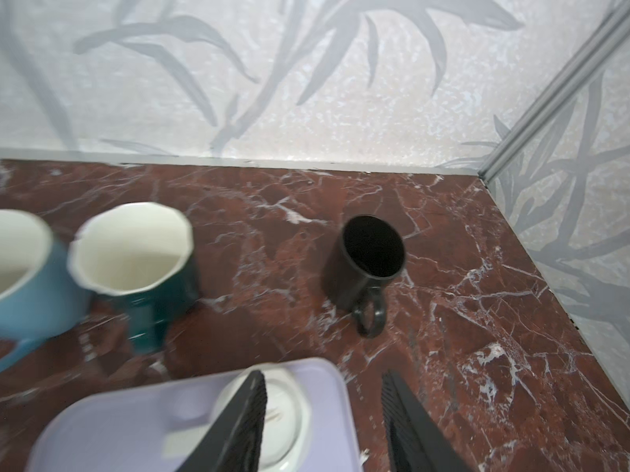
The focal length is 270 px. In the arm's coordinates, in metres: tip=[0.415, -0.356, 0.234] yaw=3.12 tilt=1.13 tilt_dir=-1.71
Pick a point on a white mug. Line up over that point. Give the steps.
White mug: pixel (286, 417)
Going straight down, the gripper lands at: (281, 417)
Error right in the image ≈ 0.003 m
Error up in the image ≈ 0.000 m
Image right, in the arm's axes = (cos(yaw), sin(yaw)) = (cos(3.12), sin(3.12)) = (-1.000, 0.022)
Image up, in the arm's axes = (-sin(yaw), cos(yaw)) = (-0.022, -1.000)
Move = error right × image right + error up × image up = 0.003 × (-1.000, 0.022) + 0.000 × (-0.022, -1.000) = (-0.003, 0.000) m
Goal = tip + move = (0.415, -0.356) + (-0.003, 0.000) = (0.412, -0.356) m
Length of the move = √((-0.003)² + 0.000²) = 0.003 m
Lined up already (within 0.02 m)? 0.003 < 0.02, so yes
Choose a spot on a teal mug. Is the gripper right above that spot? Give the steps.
Teal mug: pixel (159, 286)
Going straight down, the gripper lands at: (281, 417)
Error right in the image ≈ -0.103 m
Error up in the image ≈ 0.082 m
Image right, in the arm's axes = (cos(yaw), sin(yaw)) = (cos(3.12), sin(3.12)) = (-1.000, 0.022)
Image up, in the arm's axes = (-sin(yaw), cos(yaw)) = (-0.022, -1.000)
Move = error right × image right + error up × image up = -0.103 × (-1.000, 0.022) + 0.082 × (-0.022, -1.000) = (0.101, -0.084) m
Goal = tip + move = (0.415, -0.356) + (0.101, -0.084) = (0.516, -0.440) m
Length of the move = √(0.101² + (-0.084)²) = 0.131 m
Lined up (within 0.02 m)? 0.131 ≥ 0.02, so no
